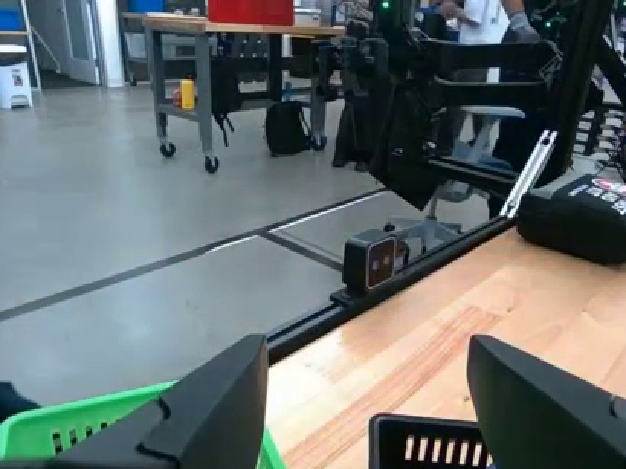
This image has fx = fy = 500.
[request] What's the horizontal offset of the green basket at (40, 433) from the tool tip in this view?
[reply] 146 millimetres to the left
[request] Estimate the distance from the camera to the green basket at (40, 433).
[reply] 232 millimetres
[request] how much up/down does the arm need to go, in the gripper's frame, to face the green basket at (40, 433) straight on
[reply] 96 millimetres down
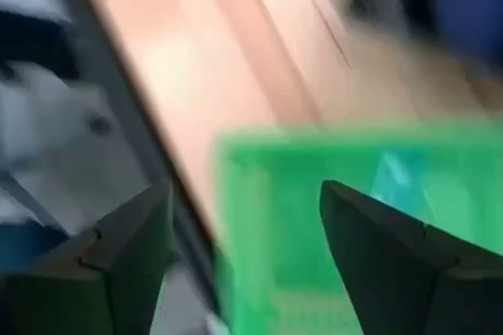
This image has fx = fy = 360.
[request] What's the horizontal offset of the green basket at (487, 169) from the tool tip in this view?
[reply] 133 millimetres to the right
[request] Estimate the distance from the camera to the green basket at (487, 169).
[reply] 189 millimetres
